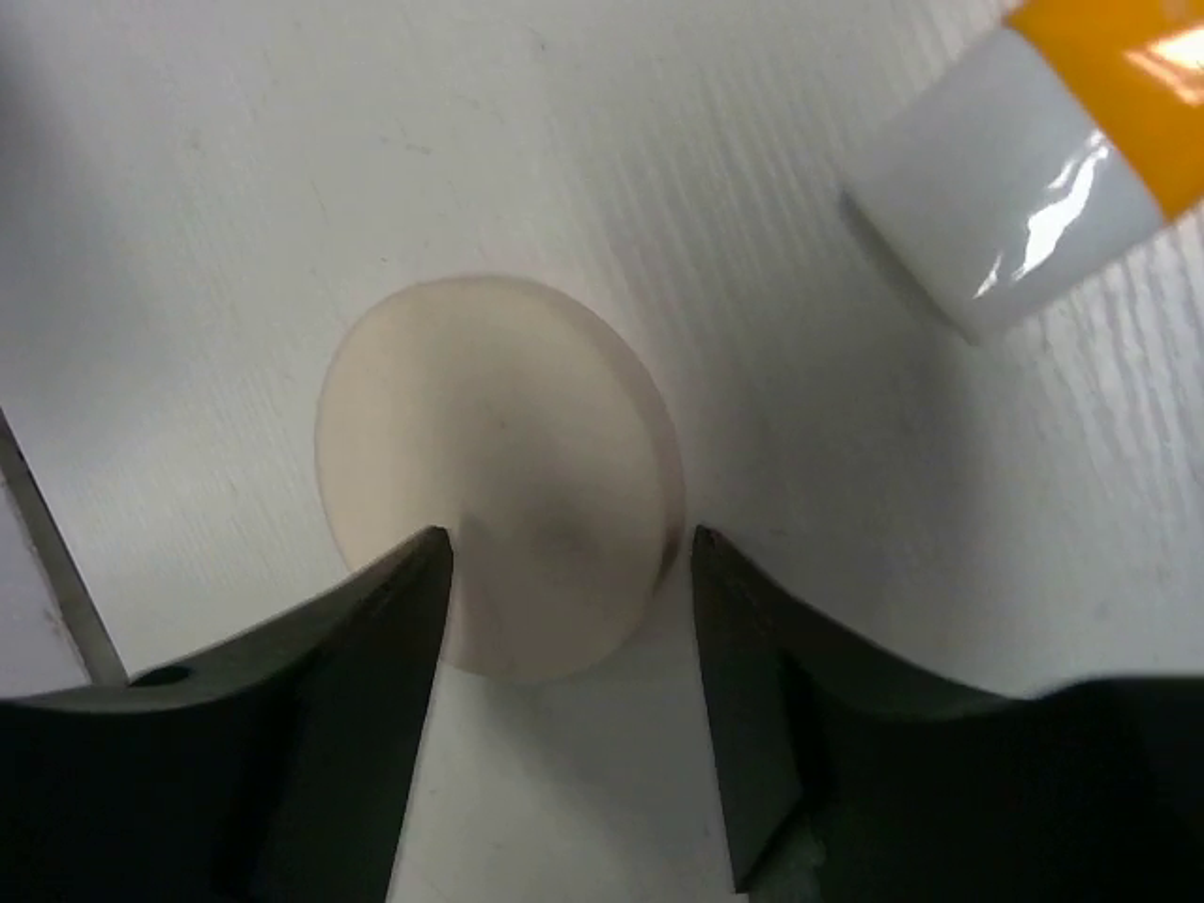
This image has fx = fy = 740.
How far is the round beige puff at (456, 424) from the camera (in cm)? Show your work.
Real size ≈ 8.5 cm
Endpoints: (353, 325), (646, 607)
Size in pixels = √((646 − 353)² + (607 − 325)²) = 407 px
Distance = focal length × real size ÷ size in pixels = 740 × 8.5 ÷ 407 = 15.5 cm
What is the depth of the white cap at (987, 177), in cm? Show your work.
Real size ≈ 3.3 cm
Endpoints: (923, 98), (1074, 285)
Size in pixels = √((1074 − 923)² + (285 − 98)²) = 240 px
Distance = focal length × real size ÷ size in pixels = 740 × 3.3 ÷ 240 = 10.2 cm
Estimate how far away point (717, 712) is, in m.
0.123
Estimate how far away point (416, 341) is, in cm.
14.9
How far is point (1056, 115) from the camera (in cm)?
9.0
